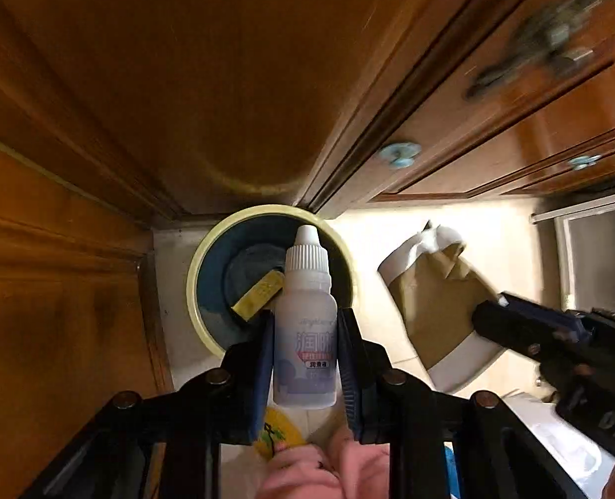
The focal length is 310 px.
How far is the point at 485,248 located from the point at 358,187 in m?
0.563

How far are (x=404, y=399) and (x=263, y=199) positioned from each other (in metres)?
0.410

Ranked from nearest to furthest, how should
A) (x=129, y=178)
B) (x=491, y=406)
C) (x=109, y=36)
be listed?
(x=491, y=406)
(x=109, y=36)
(x=129, y=178)

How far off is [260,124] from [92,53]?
139 mm

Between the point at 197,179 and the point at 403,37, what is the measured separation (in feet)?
0.904

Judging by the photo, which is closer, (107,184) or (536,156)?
(107,184)

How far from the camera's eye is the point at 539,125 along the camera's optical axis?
0.774ft

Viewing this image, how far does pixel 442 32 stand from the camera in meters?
0.116

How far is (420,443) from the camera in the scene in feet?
0.167

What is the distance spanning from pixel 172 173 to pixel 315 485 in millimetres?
551

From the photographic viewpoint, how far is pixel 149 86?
0.486 ft

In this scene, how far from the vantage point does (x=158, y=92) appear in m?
0.156

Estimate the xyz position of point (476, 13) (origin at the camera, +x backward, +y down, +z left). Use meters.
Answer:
(-0.096, -0.111, -0.081)

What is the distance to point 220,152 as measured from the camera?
0.873 feet

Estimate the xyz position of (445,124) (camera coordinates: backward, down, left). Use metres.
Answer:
(-0.215, -0.101, -0.112)

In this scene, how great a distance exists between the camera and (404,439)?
5.3 cm

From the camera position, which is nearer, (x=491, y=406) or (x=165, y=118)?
(x=491, y=406)

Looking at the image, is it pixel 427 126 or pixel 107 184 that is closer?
pixel 427 126

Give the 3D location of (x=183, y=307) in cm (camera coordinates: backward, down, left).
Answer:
(-58.6, 12.1, 25.3)

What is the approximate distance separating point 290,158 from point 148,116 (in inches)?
5.90

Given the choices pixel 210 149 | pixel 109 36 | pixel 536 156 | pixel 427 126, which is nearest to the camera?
pixel 109 36

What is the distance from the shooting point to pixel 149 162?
10.36 inches

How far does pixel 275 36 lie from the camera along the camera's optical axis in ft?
0.407
